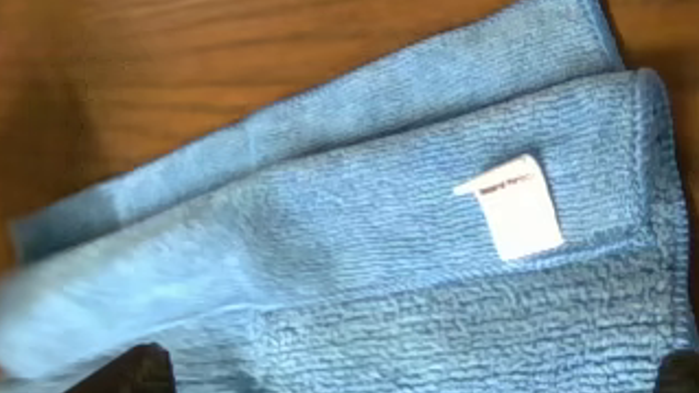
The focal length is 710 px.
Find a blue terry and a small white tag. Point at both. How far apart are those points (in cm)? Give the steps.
Blue terry: pixel (537, 45), depth ≈ 21.8 cm
Small white tag: pixel (509, 189), depth ≈ 19.9 cm
Offset across the image ≈ 4.5 cm
Depth offset = 21.8 − 19.9 = 1.9 cm
Straight-line distance = √(offset across the image² + depth offset²) = √(4.5² + 1.9²) = 4.9 cm
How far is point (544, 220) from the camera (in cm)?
19.4
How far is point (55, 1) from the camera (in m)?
0.38
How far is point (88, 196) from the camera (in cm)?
32.3
